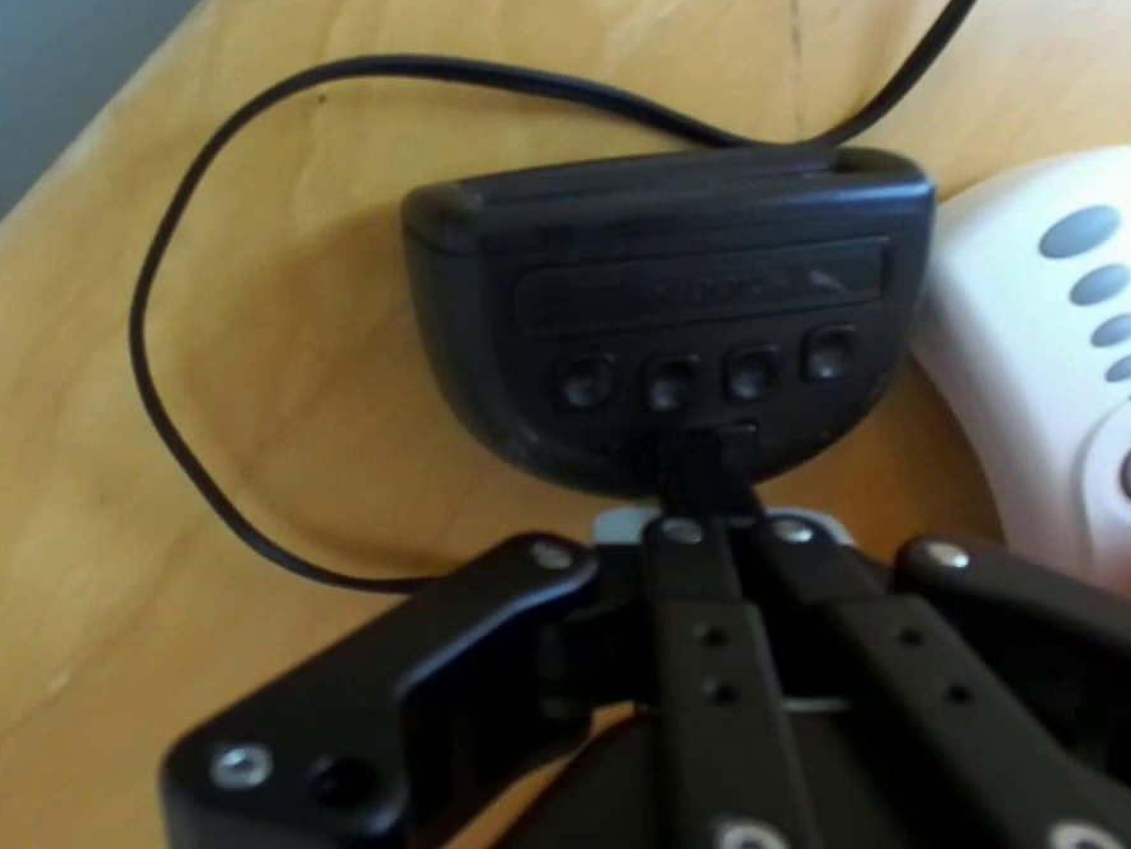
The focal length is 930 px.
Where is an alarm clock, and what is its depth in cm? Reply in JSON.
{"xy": [689, 254], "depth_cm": 14.7}
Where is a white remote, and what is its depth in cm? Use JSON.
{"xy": [1094, 355], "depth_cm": 18.4}
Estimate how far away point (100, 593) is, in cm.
19.7
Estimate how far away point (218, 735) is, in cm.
8.9
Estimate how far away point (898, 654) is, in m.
0.09
